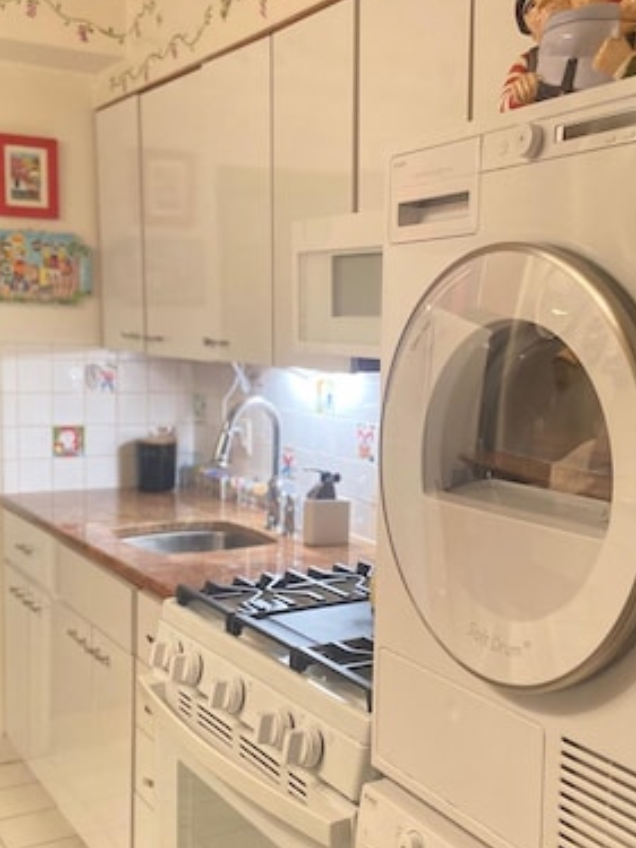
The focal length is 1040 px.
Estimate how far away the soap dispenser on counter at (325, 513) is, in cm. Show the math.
Opposite edges: (326, 471), (325, 547)
Physical size ≈ 19.4 cm
Size in the image = √((326 − 325)² + (547 − 471)²) = 76 px
Depth = focal length × physical size ÷ size in the image = 1040 × 19.4 ÷ 76 = 265.5 cm
